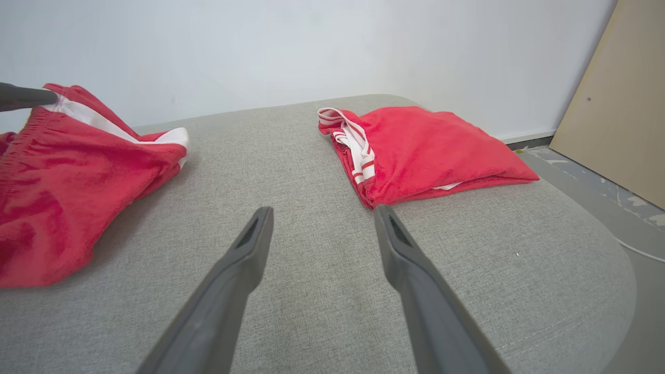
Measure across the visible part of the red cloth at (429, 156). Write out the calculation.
Physical span ≈ 19.8 cm
Endpoints: (339, 158), (515, 155)
Span in the image = sqrt((515 - 339)^2 + (158 - 155)^2) = 176 px
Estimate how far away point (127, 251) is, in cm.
20.4
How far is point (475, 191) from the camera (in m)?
0.255
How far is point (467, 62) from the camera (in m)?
0.681
